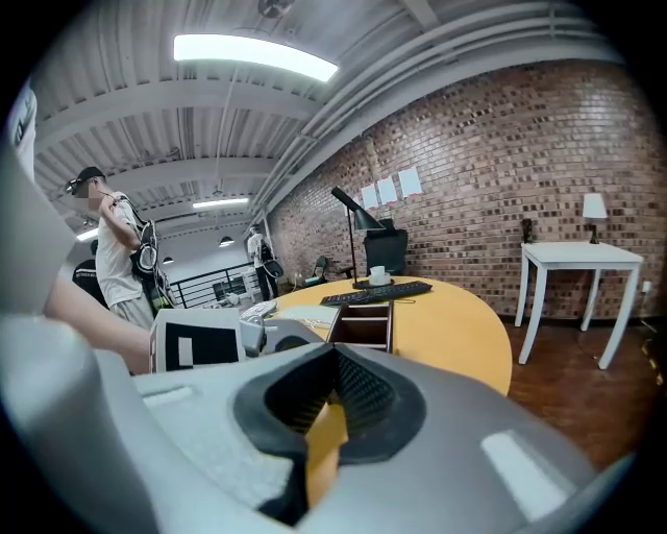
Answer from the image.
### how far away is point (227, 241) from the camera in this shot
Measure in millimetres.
4231 millimetres.

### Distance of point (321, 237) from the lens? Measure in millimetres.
2909 millimetres.

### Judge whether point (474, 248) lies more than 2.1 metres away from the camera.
No.

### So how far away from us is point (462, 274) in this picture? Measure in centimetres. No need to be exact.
133 centimetres.

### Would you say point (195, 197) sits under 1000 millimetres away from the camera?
No.

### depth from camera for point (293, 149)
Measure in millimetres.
2208 millimetres.

